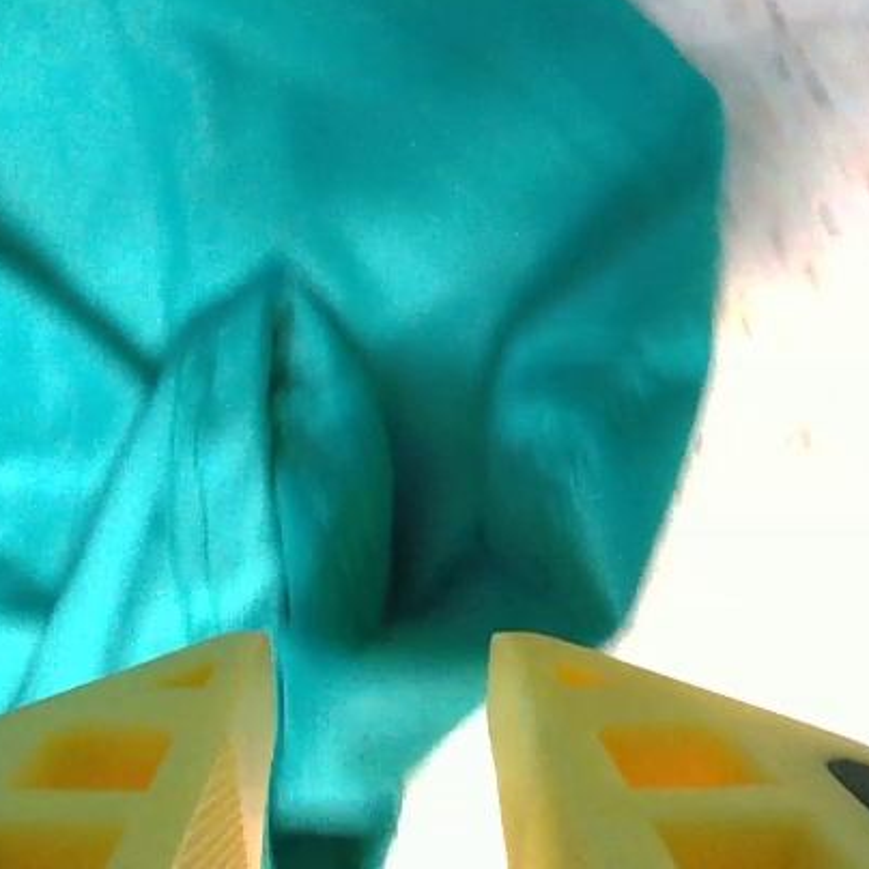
Q1. Suppose you drive the end effector forward by 0.1 meters. Would you still come up short of the teal cloth at (198, 244)?
A1. No

Q2. For the fingers to point straight at the teal cloth at (198, 244), how much horizontal and vertical travel is needed?
A2. 0.029 meters to the left, 0.028 meters up

